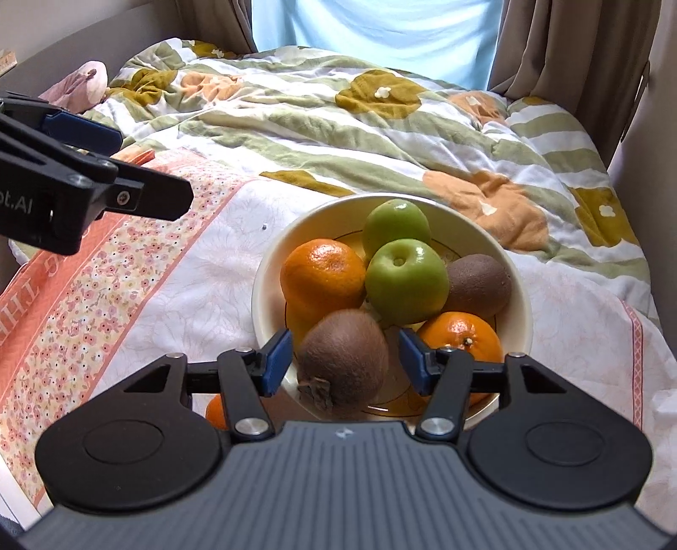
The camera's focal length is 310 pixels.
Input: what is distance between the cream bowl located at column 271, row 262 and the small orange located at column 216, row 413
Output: Straight line: 11.0 cm.
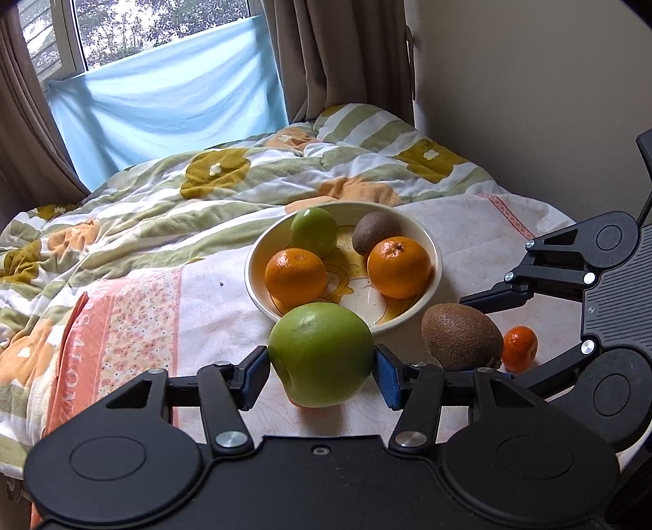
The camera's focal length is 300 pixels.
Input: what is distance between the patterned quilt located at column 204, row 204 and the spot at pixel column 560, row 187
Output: Straight line: 106.5 cm.
